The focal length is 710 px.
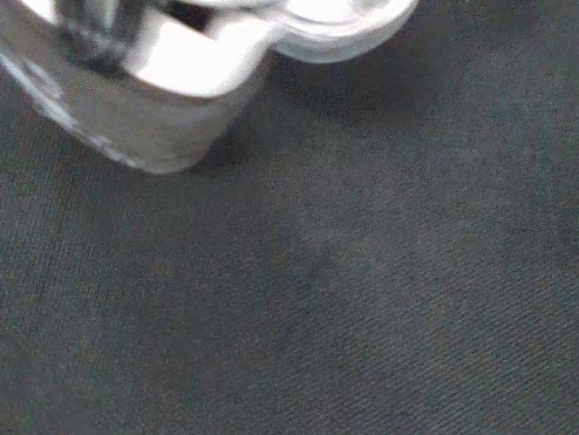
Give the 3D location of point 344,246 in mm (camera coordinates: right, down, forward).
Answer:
(10, 5, 127)

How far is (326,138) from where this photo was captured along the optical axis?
0.442ft

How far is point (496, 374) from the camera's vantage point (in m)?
0.124

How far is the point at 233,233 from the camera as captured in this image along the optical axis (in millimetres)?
124

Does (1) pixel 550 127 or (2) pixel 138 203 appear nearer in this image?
(2) pixel 138 203

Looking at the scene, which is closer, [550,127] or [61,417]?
[61,417]

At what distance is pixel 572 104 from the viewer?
0.491ft

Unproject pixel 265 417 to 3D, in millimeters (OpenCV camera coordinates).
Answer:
(-4, 32, 113)

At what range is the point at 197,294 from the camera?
11.9 centimetres

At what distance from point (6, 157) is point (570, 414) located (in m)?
0.105

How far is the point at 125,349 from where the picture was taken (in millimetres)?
113

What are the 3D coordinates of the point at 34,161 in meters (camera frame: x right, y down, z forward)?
(-0.043, -0.009, 0.122)

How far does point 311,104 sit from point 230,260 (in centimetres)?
3.5

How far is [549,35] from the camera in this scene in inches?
6.12

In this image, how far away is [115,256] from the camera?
0.388ft

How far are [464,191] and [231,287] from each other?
0.049 m

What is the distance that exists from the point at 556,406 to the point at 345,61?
0.075m

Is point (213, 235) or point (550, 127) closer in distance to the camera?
point (213, 235)

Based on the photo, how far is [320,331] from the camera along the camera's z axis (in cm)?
12.0

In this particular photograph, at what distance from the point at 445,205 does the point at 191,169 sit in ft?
0.157

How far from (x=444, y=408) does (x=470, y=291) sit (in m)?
0.022
